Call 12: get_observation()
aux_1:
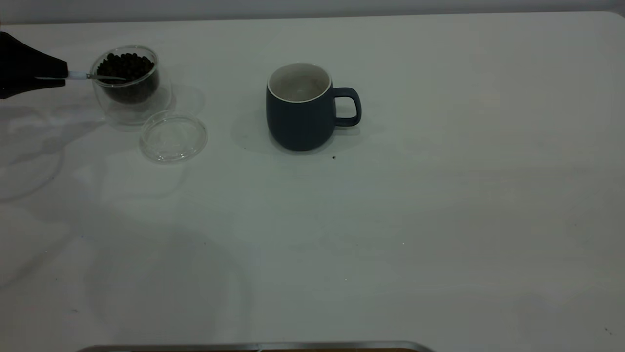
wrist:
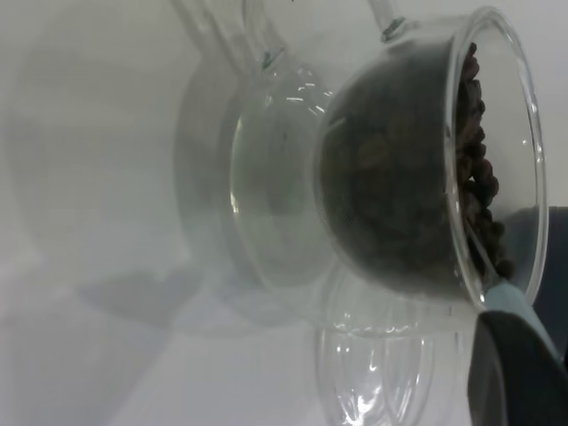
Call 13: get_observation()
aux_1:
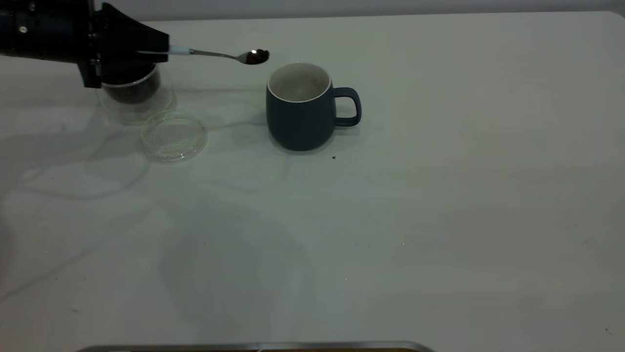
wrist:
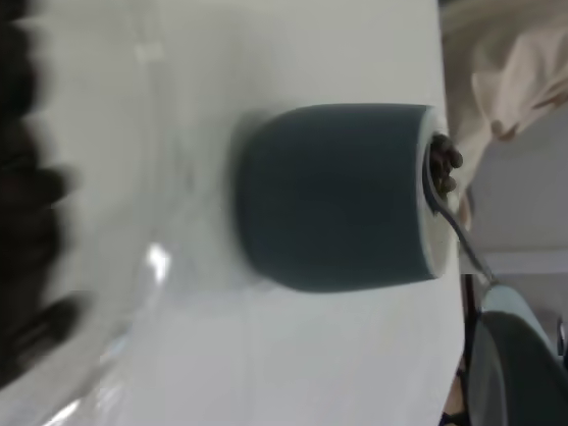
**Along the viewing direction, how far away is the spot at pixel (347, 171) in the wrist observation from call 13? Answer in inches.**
That's 10.2 in.

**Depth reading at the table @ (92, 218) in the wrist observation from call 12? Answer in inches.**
Its depth is about 6.5 in.

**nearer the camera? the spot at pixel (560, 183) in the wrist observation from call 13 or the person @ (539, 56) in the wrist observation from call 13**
The person @ (539, 56) in the wrist observation from call 13 is closer.

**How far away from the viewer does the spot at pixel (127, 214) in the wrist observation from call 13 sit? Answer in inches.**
I'd estimate 8.9 in.

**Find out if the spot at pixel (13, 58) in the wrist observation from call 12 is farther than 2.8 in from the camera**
yes

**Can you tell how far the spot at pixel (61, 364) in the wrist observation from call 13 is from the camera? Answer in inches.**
Somewhere near 7.8 in.

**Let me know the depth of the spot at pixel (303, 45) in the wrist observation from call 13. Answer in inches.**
About 14.8 in from the camera.

